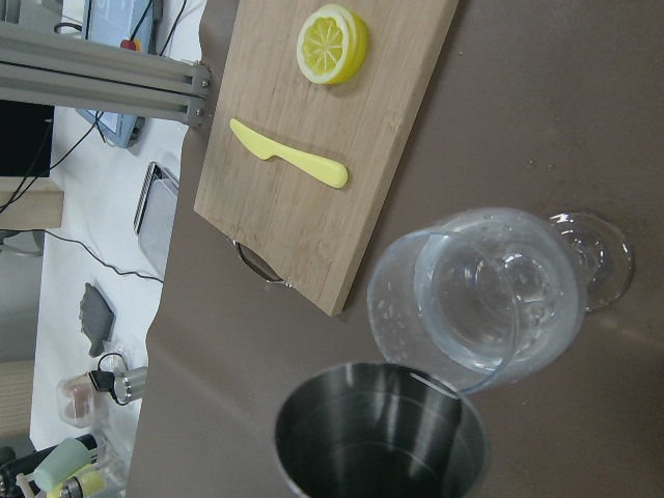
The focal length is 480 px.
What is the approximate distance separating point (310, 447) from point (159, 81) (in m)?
0.45

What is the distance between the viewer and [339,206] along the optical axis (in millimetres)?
442

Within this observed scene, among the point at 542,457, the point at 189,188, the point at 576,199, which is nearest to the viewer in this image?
the point at 576,199

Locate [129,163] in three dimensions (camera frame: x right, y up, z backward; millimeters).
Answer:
(-374, 163, -887)

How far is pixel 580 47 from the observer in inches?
12.89

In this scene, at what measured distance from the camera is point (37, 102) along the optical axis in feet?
1.45

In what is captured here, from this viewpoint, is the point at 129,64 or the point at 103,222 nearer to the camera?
the point at 129,64

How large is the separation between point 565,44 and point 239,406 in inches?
19.31

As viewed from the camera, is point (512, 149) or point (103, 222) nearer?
point (512, 149)

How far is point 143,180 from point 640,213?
77.1 cm

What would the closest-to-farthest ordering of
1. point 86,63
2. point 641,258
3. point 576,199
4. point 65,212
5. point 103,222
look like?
point 641,258 < point 576,199 < point 86,63 < point 103,222 < point 65,212

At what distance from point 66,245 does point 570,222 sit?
3.457ft

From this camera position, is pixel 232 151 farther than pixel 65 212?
No

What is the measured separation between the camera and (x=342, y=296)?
45.4 cm

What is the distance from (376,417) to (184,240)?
464 mm

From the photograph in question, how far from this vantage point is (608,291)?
0.33 metres

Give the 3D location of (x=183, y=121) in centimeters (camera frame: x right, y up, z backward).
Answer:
(-17.4, 15.1, -56.1)

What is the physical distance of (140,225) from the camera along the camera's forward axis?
2.682ft

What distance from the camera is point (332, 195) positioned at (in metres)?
0.45

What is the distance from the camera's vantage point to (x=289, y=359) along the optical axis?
0.52m

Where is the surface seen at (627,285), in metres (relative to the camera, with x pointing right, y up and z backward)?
(0.195, -0.023, -0.319)

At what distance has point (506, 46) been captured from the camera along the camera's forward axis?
358mm

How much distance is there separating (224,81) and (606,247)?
0.41 metres
